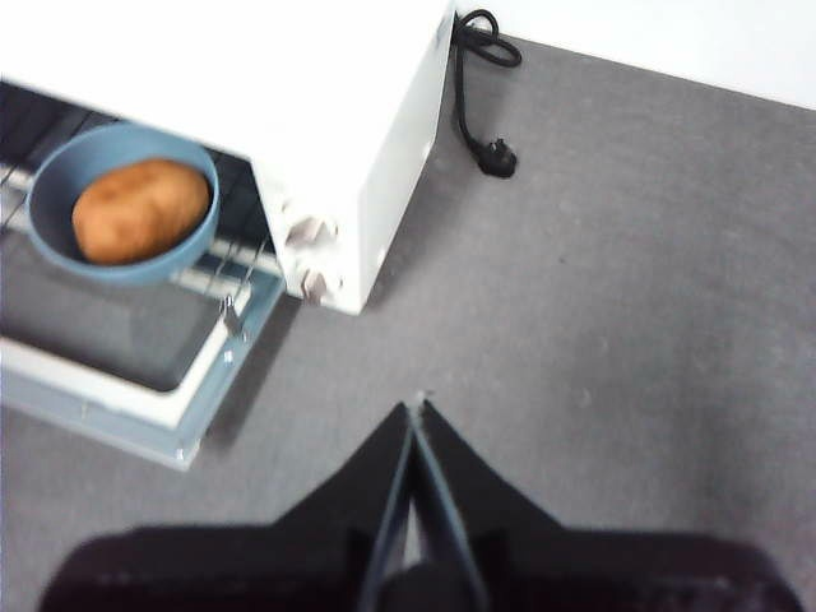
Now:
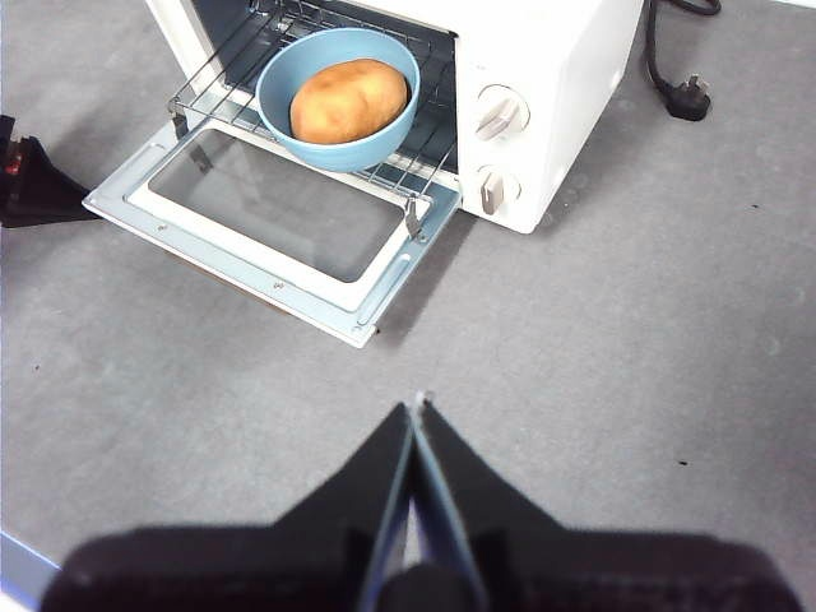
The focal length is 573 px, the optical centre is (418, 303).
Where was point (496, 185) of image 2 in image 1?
[316, 281]
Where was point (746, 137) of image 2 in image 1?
[550, 191]
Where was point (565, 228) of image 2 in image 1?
[394, 298]
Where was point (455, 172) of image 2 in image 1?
[276, 259]
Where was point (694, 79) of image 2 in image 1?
[500, 141]
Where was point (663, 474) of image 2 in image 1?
hidden
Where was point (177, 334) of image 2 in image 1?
out of view
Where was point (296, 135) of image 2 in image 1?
[81, 251]
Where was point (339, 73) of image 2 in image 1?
[125, 180]
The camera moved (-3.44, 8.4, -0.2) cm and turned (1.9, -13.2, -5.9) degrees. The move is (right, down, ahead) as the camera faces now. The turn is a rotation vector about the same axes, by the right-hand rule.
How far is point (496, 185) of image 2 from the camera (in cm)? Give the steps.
In image 1: (316, 281)
Lens distortion: small
Without the rotation = (316, 281) rotated by (-1.9, 13.2, 5.9) degrees = (451, 297)
Shift in y = 297 − 185 = 112 px
Pixels from centre = 297 − 303 = -6 px
Depth = (focal length × move down − pixels from centre × move ahead) / shift = (573 × 8.4 − (-6) × (-0.2)) / 112 = (4813.2 − 1.2) / 112 = 4812 / 112 = 43.0 cm
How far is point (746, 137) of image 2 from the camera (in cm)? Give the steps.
In image 1: (550, 191)
Lens distortion: small
Without the rotation = (550, 191) rotated by (-1.9, 13.2, 5.9) degrees = (709, 224)
Shift in y = 224 − 137 = 87 px
Pixels from centre = 224 − 303 = -79 px
Depth = (focal length × move down − pixels from centre × move ahead) / shift = (573 × 8.4 − (-79) × (-0.2)) / 87 = (4813.2 − 15.8) / 87 = 4797.4 / 87 = 55.1 cm
